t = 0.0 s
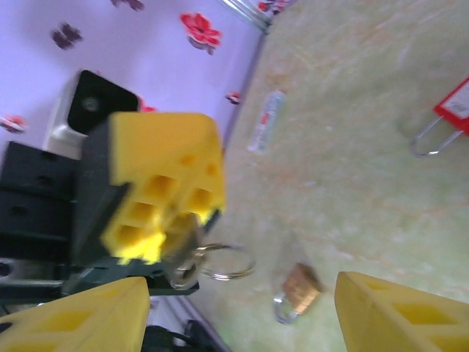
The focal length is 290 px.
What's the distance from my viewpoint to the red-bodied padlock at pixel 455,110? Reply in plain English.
I'd estimate 25.9 centimeters.
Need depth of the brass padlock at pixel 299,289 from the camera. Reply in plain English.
33.9 centimeters from the camera.
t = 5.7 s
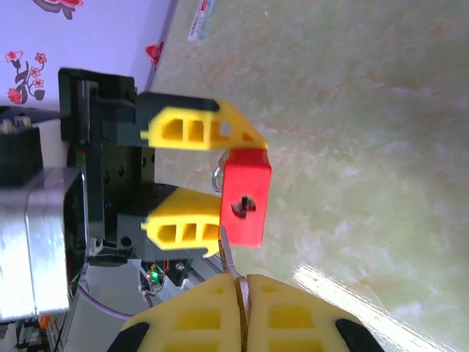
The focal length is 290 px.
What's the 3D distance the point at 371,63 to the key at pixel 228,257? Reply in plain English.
Approximately 28.1 centimeters.
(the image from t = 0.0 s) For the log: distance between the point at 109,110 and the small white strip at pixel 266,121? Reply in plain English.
Just about 39.8 centimeters.
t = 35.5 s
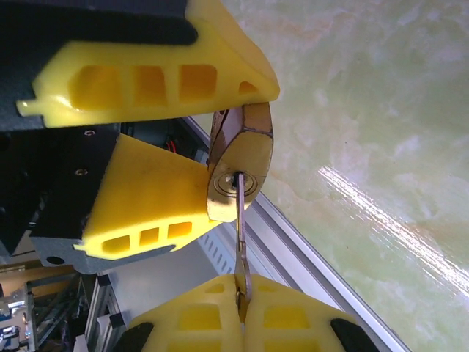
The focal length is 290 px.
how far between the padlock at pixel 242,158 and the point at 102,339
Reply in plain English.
Roughly 73.3 centimeters.
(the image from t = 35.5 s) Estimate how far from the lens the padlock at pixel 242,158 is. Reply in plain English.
I'd estimate 8.4 centimeters.
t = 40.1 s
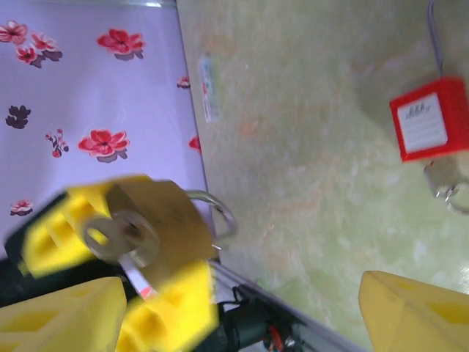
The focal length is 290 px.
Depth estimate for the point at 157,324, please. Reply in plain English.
Roughly 11.1 centimeters from the viewpoint.
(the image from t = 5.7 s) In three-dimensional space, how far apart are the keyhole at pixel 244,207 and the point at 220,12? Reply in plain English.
49.0 centimeters
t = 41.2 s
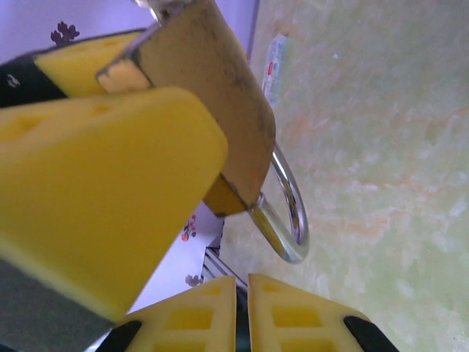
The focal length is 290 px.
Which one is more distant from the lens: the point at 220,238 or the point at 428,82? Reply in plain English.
The point at 220,238 is more distant.
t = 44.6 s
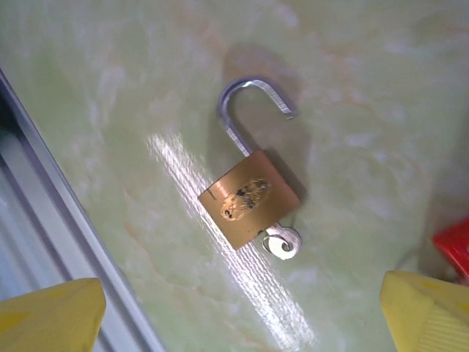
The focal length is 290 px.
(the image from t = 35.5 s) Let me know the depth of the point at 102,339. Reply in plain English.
The point at 102,339 sits about 63.7 centimeters away.
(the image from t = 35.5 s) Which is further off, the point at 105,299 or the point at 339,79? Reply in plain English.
It's the point at 105,299.
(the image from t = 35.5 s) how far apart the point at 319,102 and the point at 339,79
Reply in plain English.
About 2.3 centimeters.
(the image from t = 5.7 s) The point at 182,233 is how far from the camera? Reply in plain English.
Roughly 15.2 centimeters from the viewpoint.
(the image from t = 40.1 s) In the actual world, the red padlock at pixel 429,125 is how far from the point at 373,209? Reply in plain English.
Roughly 9.6 centimeters in a straight line.
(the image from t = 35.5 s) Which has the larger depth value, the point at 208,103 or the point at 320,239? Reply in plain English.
The point at 320,239 is more distant.
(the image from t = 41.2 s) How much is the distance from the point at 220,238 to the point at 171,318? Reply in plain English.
roughly 68.2 centimeters
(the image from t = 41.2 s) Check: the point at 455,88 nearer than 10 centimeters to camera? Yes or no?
no
